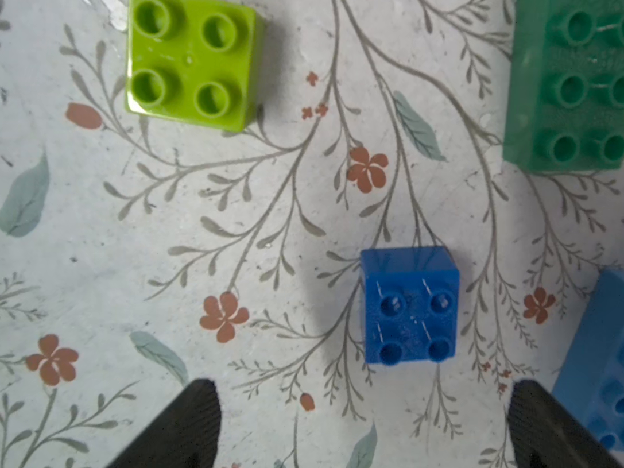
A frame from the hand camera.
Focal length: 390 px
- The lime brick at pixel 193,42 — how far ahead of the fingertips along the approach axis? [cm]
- 4.5 centimetres
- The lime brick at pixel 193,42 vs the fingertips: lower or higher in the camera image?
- higher
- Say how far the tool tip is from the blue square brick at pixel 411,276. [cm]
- 4.1 centimetres
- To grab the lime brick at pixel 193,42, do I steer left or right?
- left
